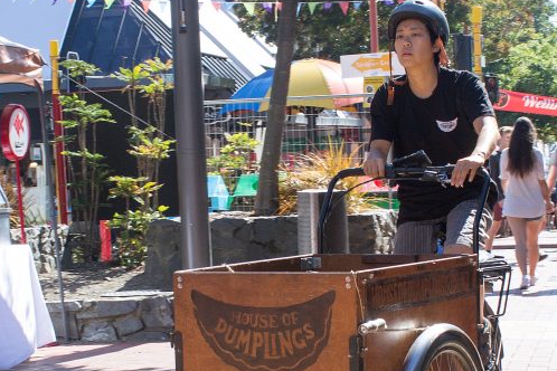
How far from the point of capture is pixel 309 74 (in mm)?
21608

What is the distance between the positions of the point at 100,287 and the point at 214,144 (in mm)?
5013

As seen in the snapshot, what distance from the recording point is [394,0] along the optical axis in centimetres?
3058

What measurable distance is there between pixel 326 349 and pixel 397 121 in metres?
1.66

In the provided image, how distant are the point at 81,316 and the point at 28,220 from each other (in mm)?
6082

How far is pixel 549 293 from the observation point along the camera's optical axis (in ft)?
44.8

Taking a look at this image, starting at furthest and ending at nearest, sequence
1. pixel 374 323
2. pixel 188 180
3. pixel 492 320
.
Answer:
pixel 188 180, pixel 492 320, pixel 374 323

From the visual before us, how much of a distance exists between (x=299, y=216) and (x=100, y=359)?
8.34 feet

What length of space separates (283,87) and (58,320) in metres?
3.82

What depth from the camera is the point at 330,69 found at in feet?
73.6

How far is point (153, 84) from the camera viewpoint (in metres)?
15.8

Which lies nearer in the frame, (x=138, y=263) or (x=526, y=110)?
(x=138, y=263)

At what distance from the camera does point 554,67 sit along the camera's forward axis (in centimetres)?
5759

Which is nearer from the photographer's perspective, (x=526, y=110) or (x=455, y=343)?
(x=455, y=343)

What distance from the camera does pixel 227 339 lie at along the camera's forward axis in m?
4.47

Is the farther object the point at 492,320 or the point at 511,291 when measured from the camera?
the point at 511,291

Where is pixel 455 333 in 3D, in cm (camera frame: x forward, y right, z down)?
(469, 63, 53)

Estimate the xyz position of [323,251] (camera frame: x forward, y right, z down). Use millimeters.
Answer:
(5549, 192, 284)

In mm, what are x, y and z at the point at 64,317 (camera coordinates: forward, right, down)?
(10758, -1801, 1116)

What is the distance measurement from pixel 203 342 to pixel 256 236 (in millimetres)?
8360

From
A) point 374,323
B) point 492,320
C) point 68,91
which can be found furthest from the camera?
point 68,91

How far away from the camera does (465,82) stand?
18.4 ft

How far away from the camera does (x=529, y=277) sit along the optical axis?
14053 mm
